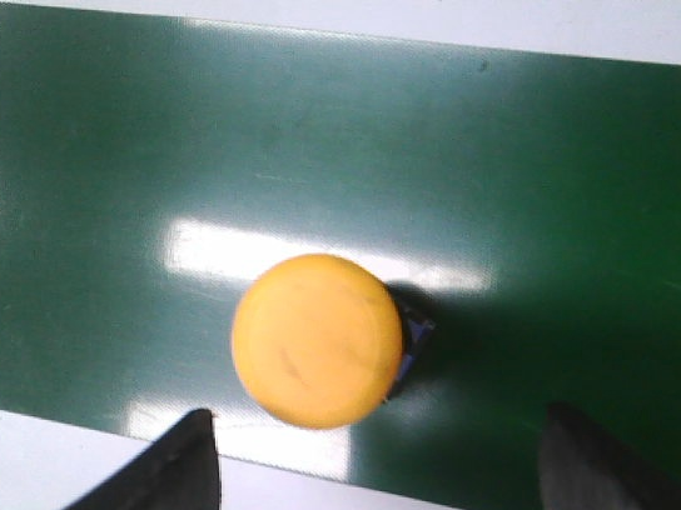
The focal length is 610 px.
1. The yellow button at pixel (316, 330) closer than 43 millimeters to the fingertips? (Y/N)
Y.
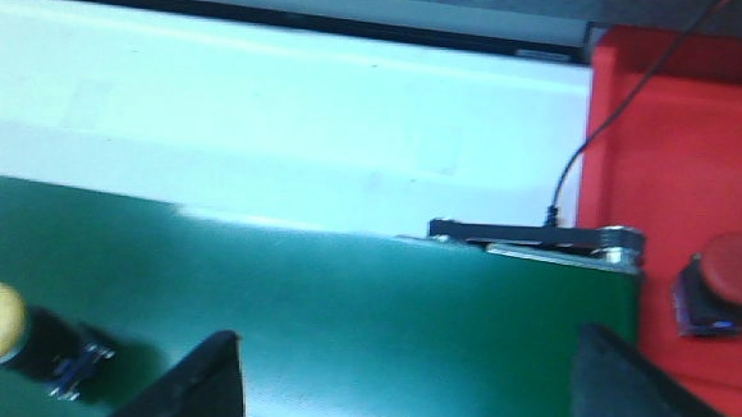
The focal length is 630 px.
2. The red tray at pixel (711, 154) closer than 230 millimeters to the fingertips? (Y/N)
N.
